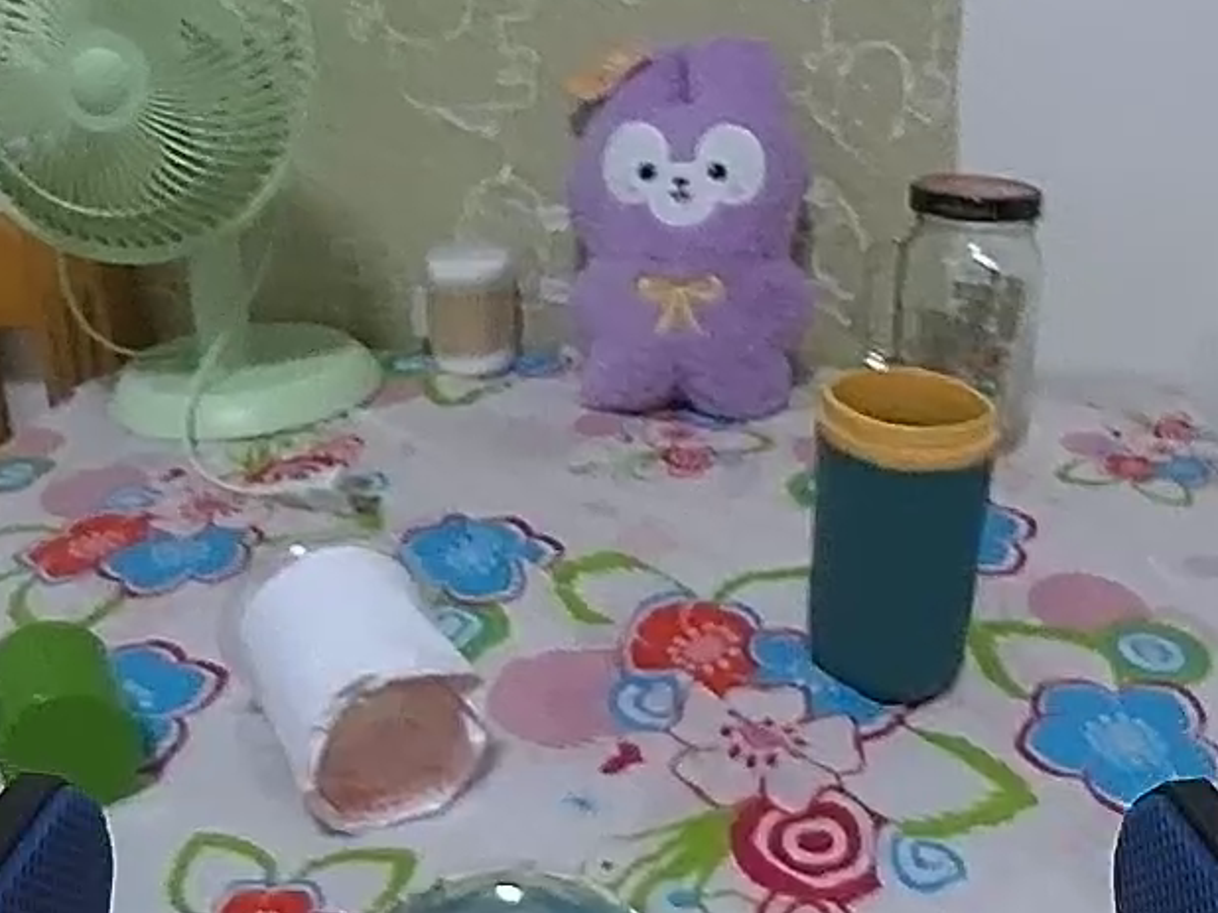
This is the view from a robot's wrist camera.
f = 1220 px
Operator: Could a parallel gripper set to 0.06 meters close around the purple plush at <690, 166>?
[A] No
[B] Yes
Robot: [A] No
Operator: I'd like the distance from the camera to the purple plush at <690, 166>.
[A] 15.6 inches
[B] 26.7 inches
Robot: [B] 26.7 inches
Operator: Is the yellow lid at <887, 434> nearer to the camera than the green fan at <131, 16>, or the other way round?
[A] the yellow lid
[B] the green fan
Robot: [A] the yellow lid
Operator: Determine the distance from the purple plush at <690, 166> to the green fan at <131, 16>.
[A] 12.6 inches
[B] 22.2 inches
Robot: [A] 12.6 inches
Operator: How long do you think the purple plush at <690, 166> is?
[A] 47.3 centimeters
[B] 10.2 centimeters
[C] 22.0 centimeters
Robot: [C] 22.0 centimeters
